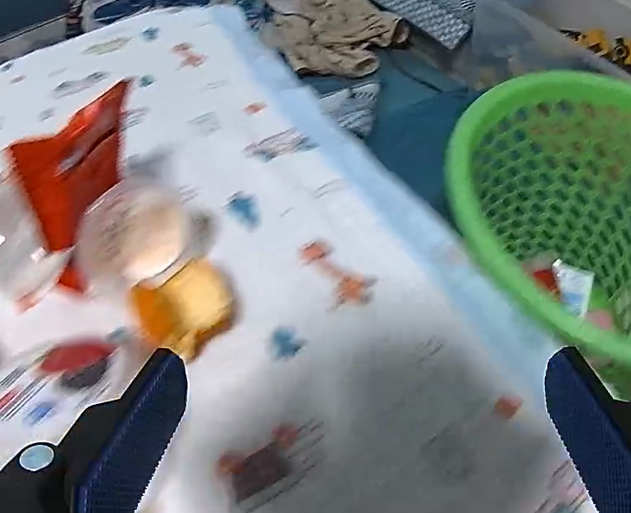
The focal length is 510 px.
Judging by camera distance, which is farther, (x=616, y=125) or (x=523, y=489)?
(x=616, y=125)

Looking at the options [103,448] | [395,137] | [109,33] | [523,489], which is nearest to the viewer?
[103,448]

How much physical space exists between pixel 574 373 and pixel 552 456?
0.152 metres

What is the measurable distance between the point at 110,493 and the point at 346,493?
0.508 feet

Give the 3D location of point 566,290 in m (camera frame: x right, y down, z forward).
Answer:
(0.243, 0.036, 0.449)

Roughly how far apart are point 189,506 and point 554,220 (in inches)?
16.86

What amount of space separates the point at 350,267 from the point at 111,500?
8.78 inches

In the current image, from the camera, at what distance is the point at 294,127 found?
371 millimetres

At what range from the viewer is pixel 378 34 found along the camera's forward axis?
1.023 meters

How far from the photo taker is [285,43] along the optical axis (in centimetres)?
100.6

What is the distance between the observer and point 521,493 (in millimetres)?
204

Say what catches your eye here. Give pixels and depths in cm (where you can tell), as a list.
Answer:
- orange-red packet (77, 161): 22.8 cm
- clear lidded cup (134, 235)
- orange jelly cup (184, 309): 24.3 cm
- patterned tablecloth (348, 481): 21.1 cm

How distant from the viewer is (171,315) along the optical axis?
23.8 centimetres

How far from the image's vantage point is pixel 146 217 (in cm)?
25.7

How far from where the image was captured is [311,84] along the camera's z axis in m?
0.956

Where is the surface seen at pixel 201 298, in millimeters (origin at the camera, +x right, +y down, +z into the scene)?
(-57, 21, 248)

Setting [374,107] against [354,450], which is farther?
[374,107]

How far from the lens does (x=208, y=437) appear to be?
222 millimetres
